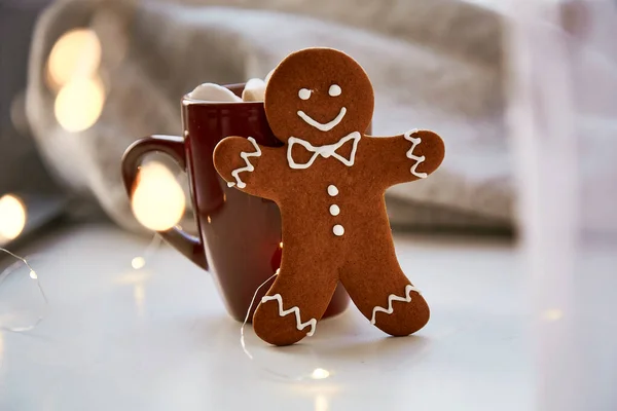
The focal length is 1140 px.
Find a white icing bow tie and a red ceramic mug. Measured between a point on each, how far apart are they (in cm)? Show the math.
White icing bow tie: at (323, 150), depth ≈ 49.8 cm
Red ceramic mug: at (221, 206), depth ≈ 52.0 cm
Gap across the image ≈ 5.2 cm
Depth gap = 52.0 - 49.8 = 2.2 cm
Distance = √(gap across the image² + depth gap²) = √(5.2² + 2.2²) = 5.6 cm
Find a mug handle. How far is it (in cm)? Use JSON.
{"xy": [131, 178], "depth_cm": 56.5}
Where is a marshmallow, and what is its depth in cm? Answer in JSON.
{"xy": [213, 94], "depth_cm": 52.4}
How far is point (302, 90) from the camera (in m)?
0.490
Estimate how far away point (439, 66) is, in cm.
69.2
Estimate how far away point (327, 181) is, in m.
0.501
